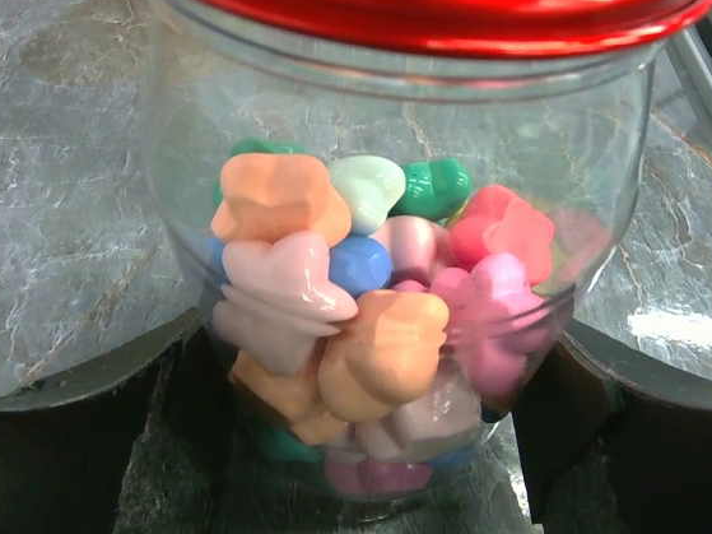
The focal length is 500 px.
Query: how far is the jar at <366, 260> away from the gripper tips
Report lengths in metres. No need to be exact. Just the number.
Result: 0.07
